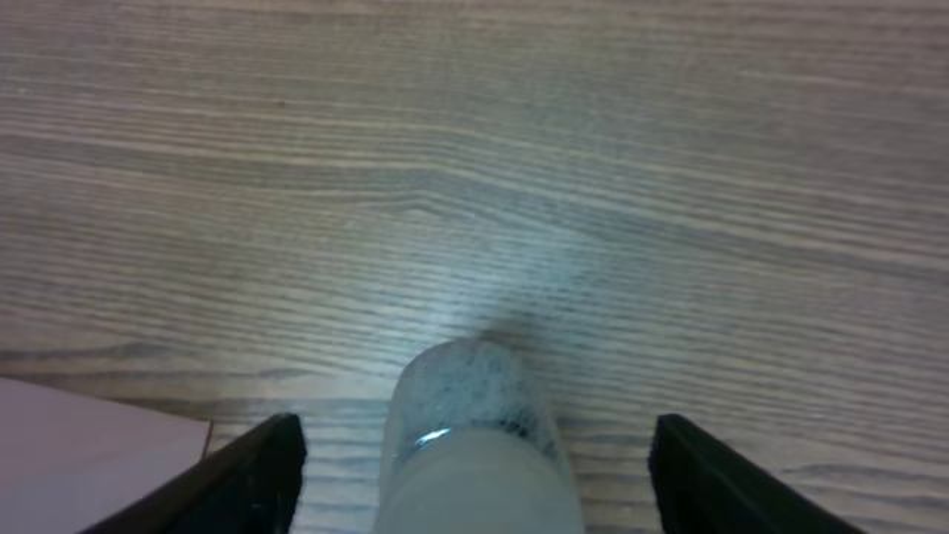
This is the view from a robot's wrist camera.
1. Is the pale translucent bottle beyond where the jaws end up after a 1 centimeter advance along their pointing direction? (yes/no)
Yes.
